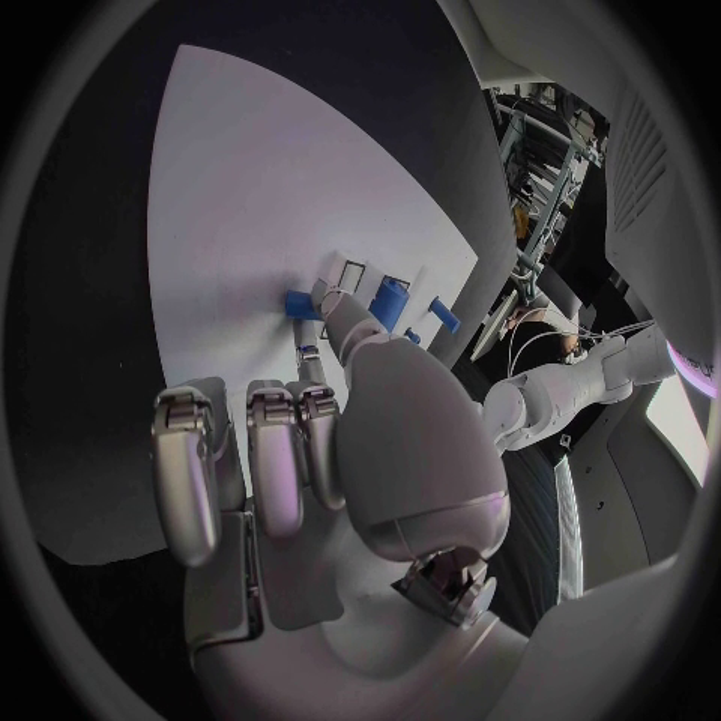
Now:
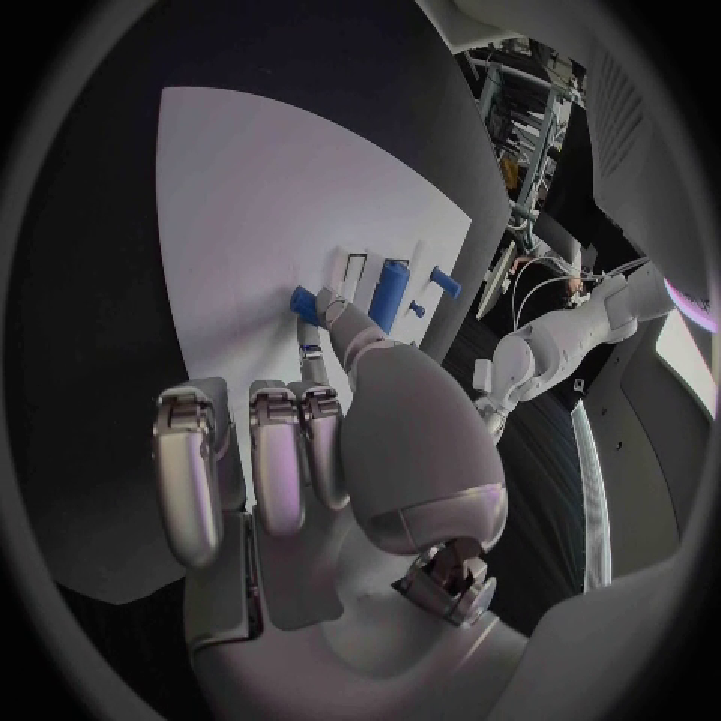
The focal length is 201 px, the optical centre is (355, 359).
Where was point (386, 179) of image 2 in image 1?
[396, 193]
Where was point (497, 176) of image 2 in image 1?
[509, 219]
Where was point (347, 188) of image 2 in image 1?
[354, 192]
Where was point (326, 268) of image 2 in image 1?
[321, 269]
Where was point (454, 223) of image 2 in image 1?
[460, 257]
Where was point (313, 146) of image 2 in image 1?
[323, 139]
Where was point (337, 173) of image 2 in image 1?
[344, 173]
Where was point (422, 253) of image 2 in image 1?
[425, 279]
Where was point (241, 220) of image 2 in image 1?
[236, 197]
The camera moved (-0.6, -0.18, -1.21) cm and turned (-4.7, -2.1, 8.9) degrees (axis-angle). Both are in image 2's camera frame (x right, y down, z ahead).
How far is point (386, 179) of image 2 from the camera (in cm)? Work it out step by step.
Match in image 1: (396, 193)
Lens distortion: too large to triangulate
Depth ~ 13.7 cm
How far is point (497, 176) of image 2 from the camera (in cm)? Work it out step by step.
Match in image 1: (509, 219)
Lens distortion: too large to triangulate
Depth ~ 28.5 cm
